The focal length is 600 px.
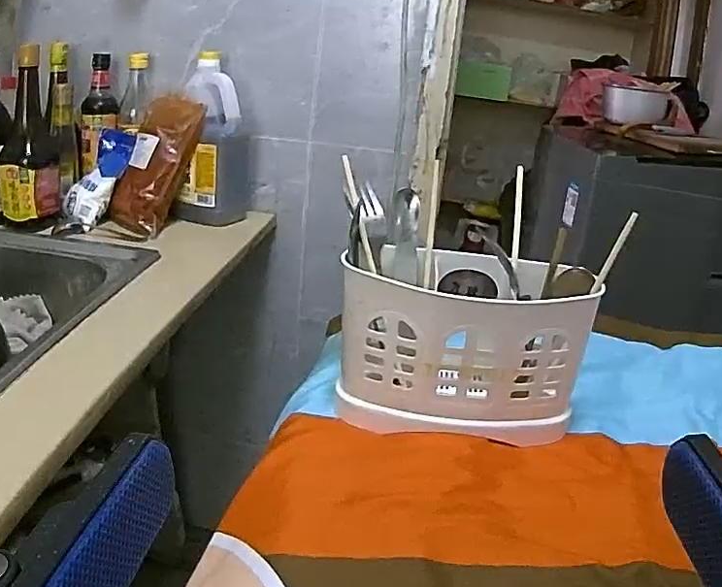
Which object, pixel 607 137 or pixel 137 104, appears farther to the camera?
pixel 607 137

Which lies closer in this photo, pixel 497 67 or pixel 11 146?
pixel 11 146

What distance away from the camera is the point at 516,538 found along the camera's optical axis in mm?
345

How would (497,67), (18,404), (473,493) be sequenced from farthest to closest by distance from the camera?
(497,67) > (18,404) > (473,493)

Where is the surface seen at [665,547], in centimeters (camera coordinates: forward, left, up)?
(33.1, -19.6, -17.1)

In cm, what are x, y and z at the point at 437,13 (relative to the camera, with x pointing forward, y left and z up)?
(80.2, -10.6, 41.1)

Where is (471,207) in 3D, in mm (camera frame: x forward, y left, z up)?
(2082, -390, 307)

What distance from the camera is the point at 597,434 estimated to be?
458mm

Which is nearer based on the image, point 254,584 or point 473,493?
point 254,584

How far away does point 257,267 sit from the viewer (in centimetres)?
98.4

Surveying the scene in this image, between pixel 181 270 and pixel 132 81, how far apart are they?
0.380 meters

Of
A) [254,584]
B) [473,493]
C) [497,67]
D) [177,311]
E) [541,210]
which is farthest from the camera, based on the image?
[497,67]

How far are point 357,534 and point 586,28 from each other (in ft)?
6.936

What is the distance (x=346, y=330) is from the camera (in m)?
0.431

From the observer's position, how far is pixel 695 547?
86 millimetres

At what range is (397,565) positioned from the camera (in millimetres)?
321

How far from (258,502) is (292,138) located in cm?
64.5

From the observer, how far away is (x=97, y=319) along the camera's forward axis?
567 millimetres

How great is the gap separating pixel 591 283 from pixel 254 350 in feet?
2.407

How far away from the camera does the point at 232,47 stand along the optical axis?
0.850 metres

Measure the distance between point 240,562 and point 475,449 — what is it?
7.47 inches

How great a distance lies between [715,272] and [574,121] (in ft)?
2.380

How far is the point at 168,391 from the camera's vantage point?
1.101 metres
